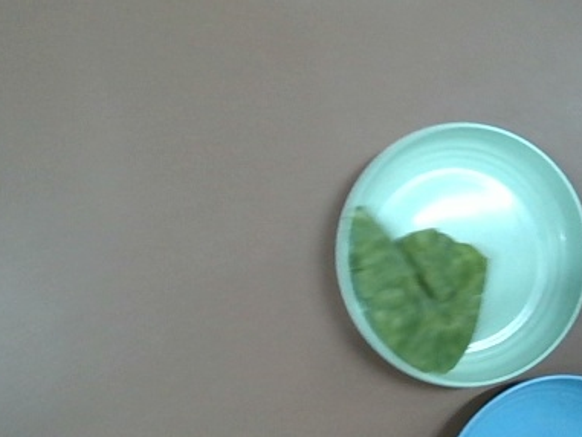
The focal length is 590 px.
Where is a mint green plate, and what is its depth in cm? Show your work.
Location: (471, 181)
Endpoints: (462, 123), (462, 385)
Span in pixels = 385 − 123 = 262 px
Physical span ≈ 20.7 cm
Depth = focal length × physical span / span in pixels = 590 × 20.7 / 262 = 46.6 cm
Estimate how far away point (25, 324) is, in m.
0.423
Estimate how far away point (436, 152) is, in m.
0.468
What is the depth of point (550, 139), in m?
0.500
